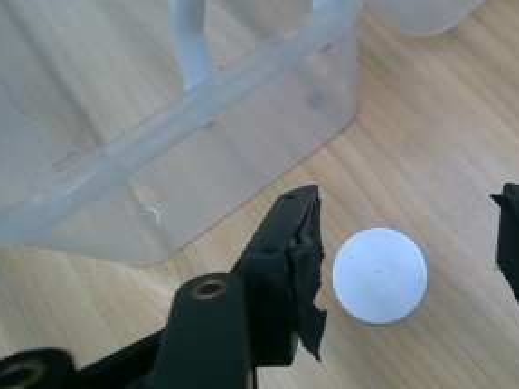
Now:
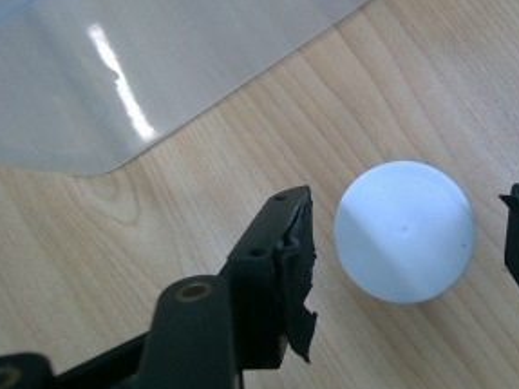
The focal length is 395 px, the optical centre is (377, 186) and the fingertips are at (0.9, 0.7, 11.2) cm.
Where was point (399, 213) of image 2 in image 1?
[375, 261]
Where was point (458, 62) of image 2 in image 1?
[413, 161]
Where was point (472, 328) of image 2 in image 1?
[446, 359]
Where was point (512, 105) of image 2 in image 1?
[455, 188]
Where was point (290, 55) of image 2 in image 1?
[293, 166]
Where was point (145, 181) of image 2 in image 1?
[188, 266]
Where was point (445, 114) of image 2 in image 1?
[408, 198]
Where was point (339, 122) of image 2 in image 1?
[331, 210]
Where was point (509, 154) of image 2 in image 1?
[457, 223]
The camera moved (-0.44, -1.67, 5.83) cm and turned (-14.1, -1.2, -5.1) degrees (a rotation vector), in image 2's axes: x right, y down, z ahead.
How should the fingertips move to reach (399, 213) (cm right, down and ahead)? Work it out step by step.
Same point in image 1: (375, 261)
Lens distortion: small
With the camera's turn undone = (375, 261) rotated by (14.1, 1.2, 5.1) degrees = (381, 163)
Disparity in y = 163 - 213 = -50 px
Pixels from centre = 163 - 186 = -23 px
Depth = (focal length × move down - pixels from centre × move ahead) / disparity = (395 × (-1.67) - (-23) × 5.83) / (-50) = (-659.65 - (-134.09)) / (-50) = -525.56 / (-50) = 10.5 cm
Right of the camera = (x - centre x) × depth / focal length = (399 - 377) × 10.5 / 395 = 0.6 cm
Down from the camera = (y - centre y) × depth / focal length = (213 - 186) × 10.5 / 395 = 0.7 cm
Offset = (right, down, depth) - fingertips = (0.6, 0.7, 10.5) - (0.9, 0.7, 11.2) = (-0.3, 0.0, -0.7) cm
Between the fingers? yes
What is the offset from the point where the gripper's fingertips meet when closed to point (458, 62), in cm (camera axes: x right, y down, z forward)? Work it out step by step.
Same point in image 1: (413, 161)
Lens distortion: small
With the camera's turn undone = (413, 161) rotated by (14.1, 1.2, 5.1) degrees = (430, 64)
Disparity in x = 430 - 458 = -28 px
Pixels from centre = 430 - 377 = 53 px
Depth = (focal length × move right - pixels from centre × move ahead) / disparity = (395 × (-0.44) - 53 × 5.83) / (-28) = (-173.8 - 308.99) / (-28) = -482.79 / (-28) = 17.2 cm
Right of the camera = (x - centre x) × depth / focal length = (458 - 377) × 17.2 / 395 = 3.5 cm
Down from the camera = (y - centre y) × depth / focal length = (62 - 186) × 17.2 / 395 = -5.4 cm
Offset = (right, down, depth) - fingertips = (3.5, -5.4, 17.2) - (0.9, 0.7, 11.2) = (2.6, -6.1, 6.0) cm
Between the fingers? no
